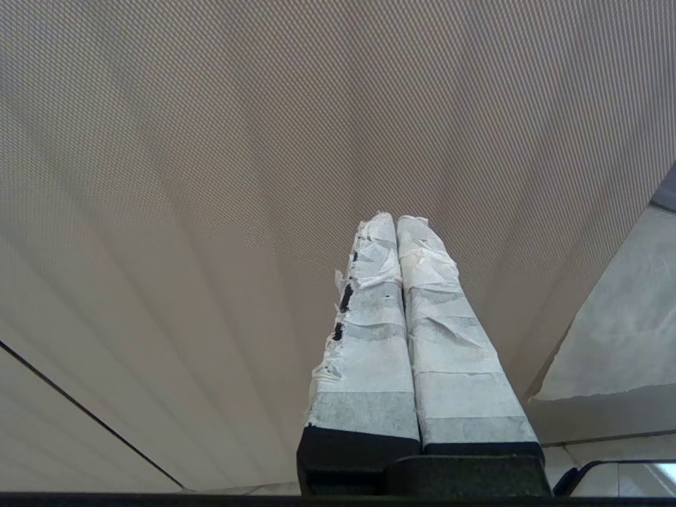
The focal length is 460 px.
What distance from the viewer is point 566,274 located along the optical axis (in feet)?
1.08

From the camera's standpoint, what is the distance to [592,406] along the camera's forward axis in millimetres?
585

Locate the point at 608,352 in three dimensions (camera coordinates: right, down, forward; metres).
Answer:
(0.254, 0.093, 0.414)

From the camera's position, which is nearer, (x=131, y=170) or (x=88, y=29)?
(x=88, y=29)

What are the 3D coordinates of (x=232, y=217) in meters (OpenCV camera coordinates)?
(-0.063, -0.022, 0.278)

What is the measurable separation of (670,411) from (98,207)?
0.73 meters

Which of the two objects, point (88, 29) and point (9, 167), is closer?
point (88, 29)

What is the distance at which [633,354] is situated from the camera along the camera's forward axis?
41.8cm

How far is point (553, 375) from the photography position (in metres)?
0.46

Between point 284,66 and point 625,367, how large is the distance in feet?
1.46

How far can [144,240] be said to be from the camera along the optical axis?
0.29 m

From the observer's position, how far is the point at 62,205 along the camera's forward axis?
0.27m

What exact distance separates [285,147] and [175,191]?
0.07 meters

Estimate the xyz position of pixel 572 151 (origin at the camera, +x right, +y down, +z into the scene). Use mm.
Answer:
(130, -57, 247)

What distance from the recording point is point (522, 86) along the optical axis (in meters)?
0.22

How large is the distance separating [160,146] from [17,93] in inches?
2.58

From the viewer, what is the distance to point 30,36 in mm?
202

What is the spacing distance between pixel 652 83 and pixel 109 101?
10.39 inches

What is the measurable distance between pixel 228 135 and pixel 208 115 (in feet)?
0.04

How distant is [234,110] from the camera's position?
22.6 centimetres

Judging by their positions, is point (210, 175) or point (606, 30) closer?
point (606, 30)
